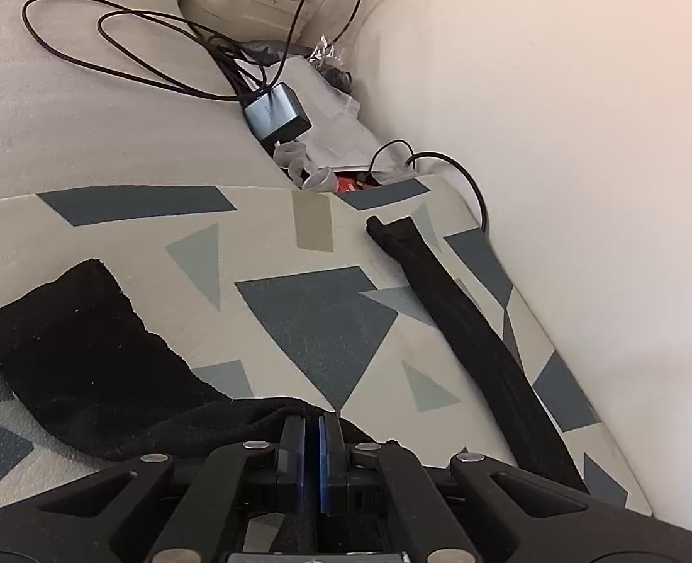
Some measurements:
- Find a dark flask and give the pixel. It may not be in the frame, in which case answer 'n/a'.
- n/a
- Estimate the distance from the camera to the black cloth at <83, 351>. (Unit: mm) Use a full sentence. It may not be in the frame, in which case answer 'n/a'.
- The black cloth at <83, 351> lies at roughly 211 mm from the camera.
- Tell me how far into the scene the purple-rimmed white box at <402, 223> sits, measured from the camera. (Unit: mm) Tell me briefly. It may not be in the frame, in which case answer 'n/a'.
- n/a
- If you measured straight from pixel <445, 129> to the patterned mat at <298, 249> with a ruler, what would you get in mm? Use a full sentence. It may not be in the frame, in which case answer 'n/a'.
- The real-world distance between pixel <445, 129> and the patterned mat at <298, 249> is approximately 347 mm.
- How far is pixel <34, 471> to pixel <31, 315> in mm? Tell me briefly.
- Pixel <34, 471> and pixel <31, 315> sit about 82 mm from each other.
